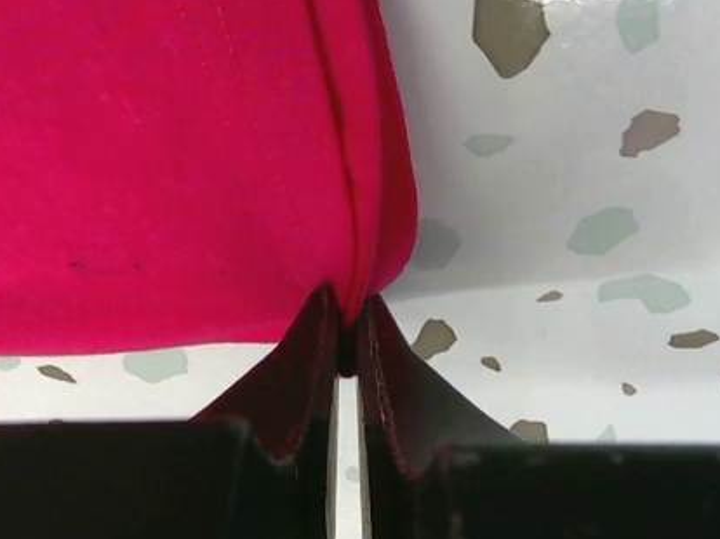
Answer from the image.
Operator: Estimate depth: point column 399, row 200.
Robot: 13.4 centimetres.
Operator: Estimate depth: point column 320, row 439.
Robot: 7.7 centimetres.
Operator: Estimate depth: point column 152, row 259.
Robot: 15.2 centimetres.
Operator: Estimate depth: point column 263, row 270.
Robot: 15.0 centimetres.
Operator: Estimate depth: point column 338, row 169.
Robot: 13.0 centimetres.
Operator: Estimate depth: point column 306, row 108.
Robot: 12.3 centimetres.
